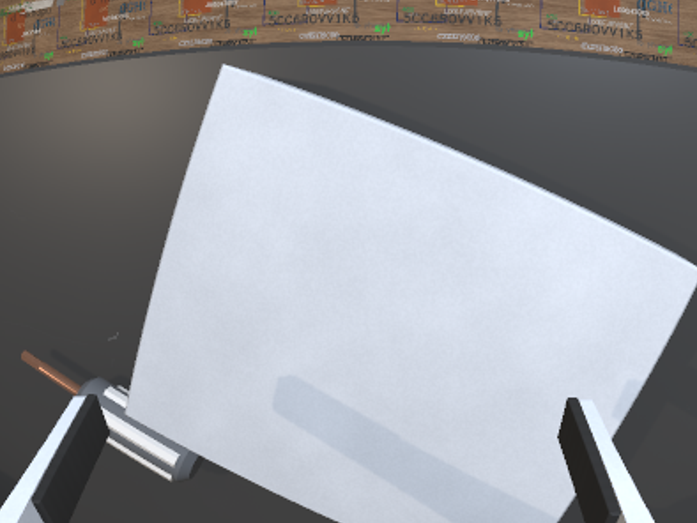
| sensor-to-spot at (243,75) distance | 142 millimeters |
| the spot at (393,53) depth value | 160 millimeters |
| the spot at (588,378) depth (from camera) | 136 millimeters |
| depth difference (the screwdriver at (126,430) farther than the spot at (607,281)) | 53 millimeters |
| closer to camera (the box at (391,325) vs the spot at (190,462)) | The box at (391,325) |
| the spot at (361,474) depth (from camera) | 156 millimeters |
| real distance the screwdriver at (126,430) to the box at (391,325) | 102 millimeters |
